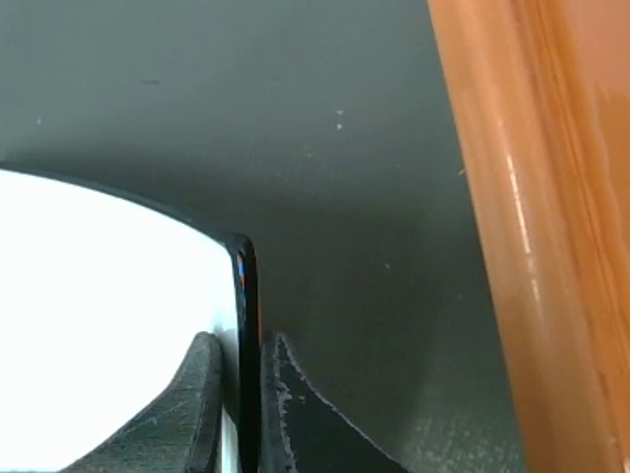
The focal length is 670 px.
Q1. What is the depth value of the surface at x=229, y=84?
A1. Approximately 10.3 inches.

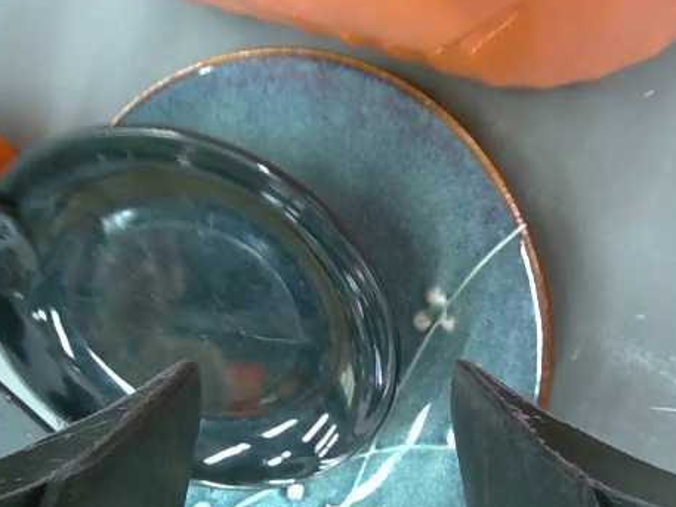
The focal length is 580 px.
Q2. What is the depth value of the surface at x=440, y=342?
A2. Approximately 8.0 inches.

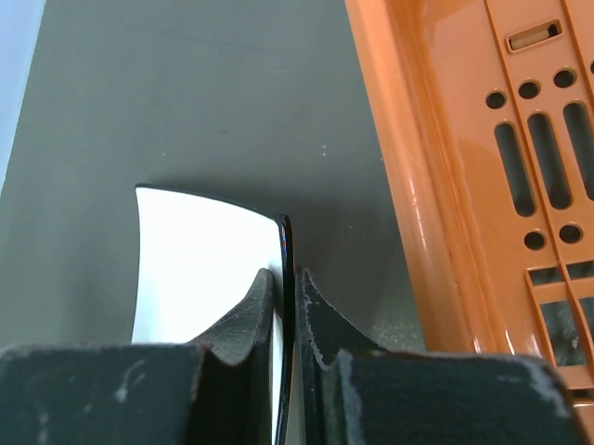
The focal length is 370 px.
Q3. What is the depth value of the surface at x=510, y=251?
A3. Approximately 7.3 inches.

